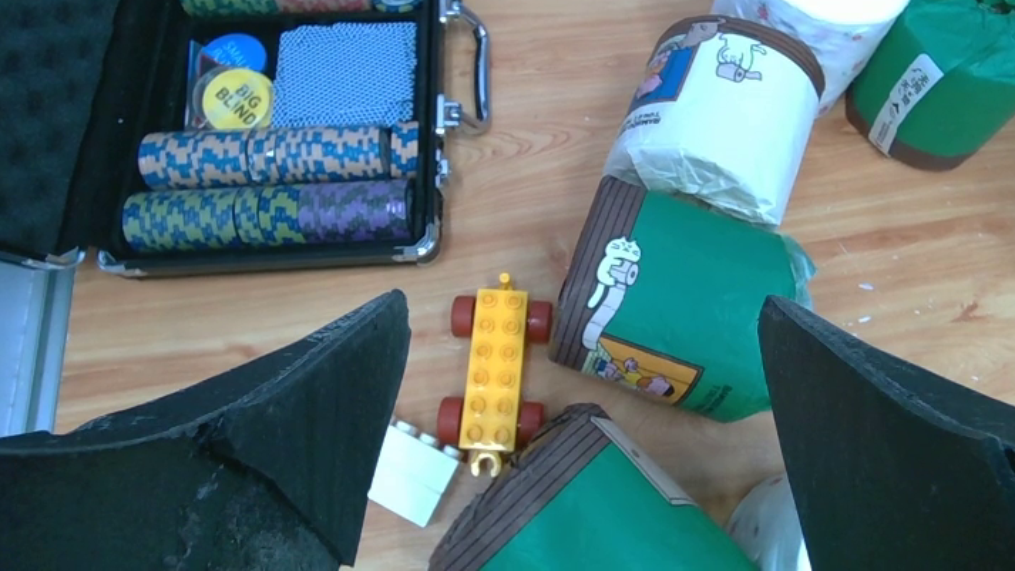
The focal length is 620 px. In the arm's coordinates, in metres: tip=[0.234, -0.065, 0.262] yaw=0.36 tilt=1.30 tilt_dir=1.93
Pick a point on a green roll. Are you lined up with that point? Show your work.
Green roll: pixel (987, 36)
Where the gripper would land if lowered vertically: (578, 406)
Offset right in the image ≈ 0.234 m
Offset up in the image ≈ 0.207 m
Image right, in the arm's axes = (cos(yaw), sin(yaw)) = (cos(0.36), sin(0.36)) = (0.936, 0.352)
Image up, in the arm's axes = (-sin(yaw), cos(yaw)) = (-0.352, 0.936)
Move = offset right × image right + offset up × image up = 0.234 × (0.936, 0.352) + 0.207 × (-0.352, 0.936) = (0.146, 0.276) m
Target = tip + move = (0.234, -0.065) + (0.146, 0.276) = (0.380, 0.211) m
Length of the move = √(0.146² + 0.276²) = 0.312 m
Lined up (within 0.02 m)? 0.312 ≥ 0.02, so no
